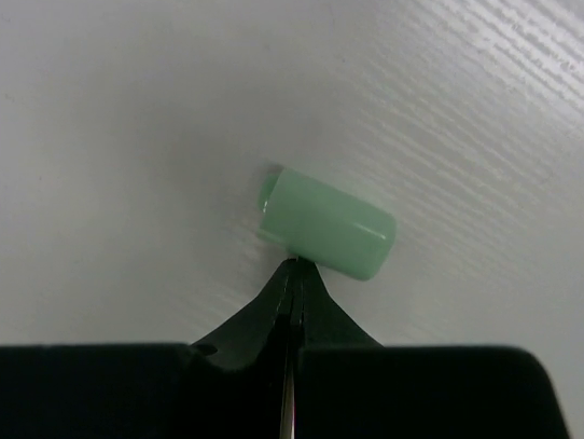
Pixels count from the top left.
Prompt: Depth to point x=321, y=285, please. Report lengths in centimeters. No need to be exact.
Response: Around 12 cm.

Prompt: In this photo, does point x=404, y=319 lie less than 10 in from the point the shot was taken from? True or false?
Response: True.

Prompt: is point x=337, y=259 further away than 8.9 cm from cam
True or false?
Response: True.

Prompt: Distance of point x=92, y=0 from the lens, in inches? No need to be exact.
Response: Around 5 in.

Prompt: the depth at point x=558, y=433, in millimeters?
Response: Roughly 29 mm from the viewpoint.

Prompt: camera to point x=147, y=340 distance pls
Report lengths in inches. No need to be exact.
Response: Its depth is about 7 in.

